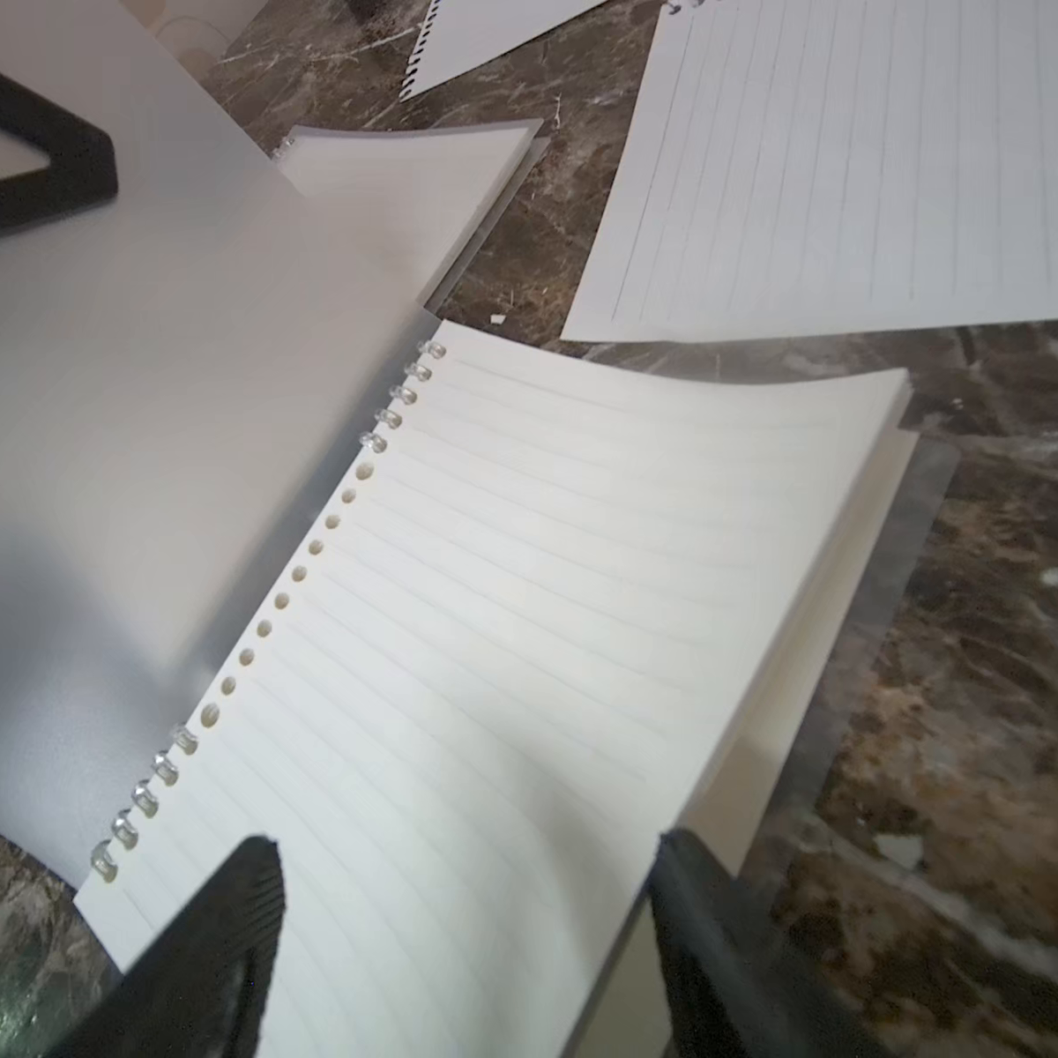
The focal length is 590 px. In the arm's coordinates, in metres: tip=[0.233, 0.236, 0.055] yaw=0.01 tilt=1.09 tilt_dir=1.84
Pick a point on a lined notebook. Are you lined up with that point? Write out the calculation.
Lined notebook: at (465, 711)
Spot straight below the gripper: (553, 881)
Gap right in the image ≈ -0.019 m
Gap up in the image ≈ 0.034 m
Image right, in the arm's axes = (cos(yaw), sin(yaw)) = (cos(0.01), sin(0.01)) = (1.000, 0.010)
Image up, in the arm's axes = (-sin(yaw), cos(yaw)) = (-0.010, 1.000)
Move = gap right × image right + gap up × image up = -0.019 × (1.000, 0.010) + 0.034 × (-0.010, 1.000) = (-0.019, 0.034) m
Target = tip + move = (0.233, 0.236) + (-0.019, 0.034) = (0.214, 0.270) m
Length of the move = √((-0.019)² + 0.034²) = 0.039 m
Lined up (within 0.02 m)? 0.039 ≥ 0.02, so no
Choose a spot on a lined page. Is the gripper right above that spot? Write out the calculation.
Lined page: at (889, 163)
Spot straight below the gripper: (553, 881)
Gap right in the image ≈ 0.117 m
Gap up in the image ≈ 0.169 m
Image right, in the arm's axes = (cos(yaw), sin(yaw)) = (cos(0.01), sin(0.01)) = (1.000, 0.010)
Image up, in the arm's axes = (-sin(yaw), cos(yaw)) = (-0.010, 1.000)
Move = gap right × image right + gap up × image up = 0.117 × (1.000, 0.010) + 0.169 × (-0.010, 1.000) = (0.115, 0.170) m
Target = tip + move = (0.233, 0.236) + (0.115, 0.170) = (0.348, 0.406) m
Length of the move = √(0.115² + 0.170²) = 0.205 m
Lined up (within 0.02 m)? 0.205 ≥ 0.02, so no
